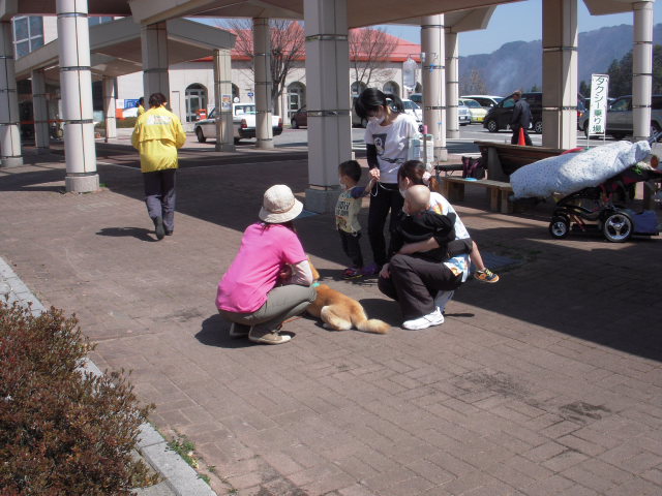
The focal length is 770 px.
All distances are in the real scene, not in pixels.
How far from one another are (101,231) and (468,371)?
6.80 metres

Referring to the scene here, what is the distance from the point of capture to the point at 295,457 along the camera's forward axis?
4.20 metres

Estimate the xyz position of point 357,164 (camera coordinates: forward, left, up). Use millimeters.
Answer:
(7781, -268, 845)

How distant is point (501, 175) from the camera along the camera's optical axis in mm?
12555

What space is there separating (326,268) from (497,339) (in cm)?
271

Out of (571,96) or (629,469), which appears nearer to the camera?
(629,469)

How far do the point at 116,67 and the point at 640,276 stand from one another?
30.5m

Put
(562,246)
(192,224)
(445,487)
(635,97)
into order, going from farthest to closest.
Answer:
(635,97), (192,224), (562,246), (445,487)

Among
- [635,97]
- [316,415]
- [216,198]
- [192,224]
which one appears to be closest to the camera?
[316,415]

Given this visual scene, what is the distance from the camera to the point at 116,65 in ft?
110

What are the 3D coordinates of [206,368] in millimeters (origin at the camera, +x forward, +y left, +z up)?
(5582, 908, -878)

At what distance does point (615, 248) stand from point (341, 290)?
3414 millimetres

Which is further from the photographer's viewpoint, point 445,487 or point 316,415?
point 316,415

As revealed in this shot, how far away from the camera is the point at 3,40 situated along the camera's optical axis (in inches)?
803

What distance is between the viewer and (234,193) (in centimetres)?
1354

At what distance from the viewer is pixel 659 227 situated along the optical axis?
9.31 m

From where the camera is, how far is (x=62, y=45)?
14.1 m

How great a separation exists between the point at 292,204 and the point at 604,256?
13.5ft

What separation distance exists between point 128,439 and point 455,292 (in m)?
4.62

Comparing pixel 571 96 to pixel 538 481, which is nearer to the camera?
pixel 538 481

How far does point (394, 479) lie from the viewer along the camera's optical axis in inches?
154

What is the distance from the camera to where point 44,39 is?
52.4m

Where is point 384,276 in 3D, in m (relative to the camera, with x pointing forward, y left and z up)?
(6.47, -0.45, -0.24)
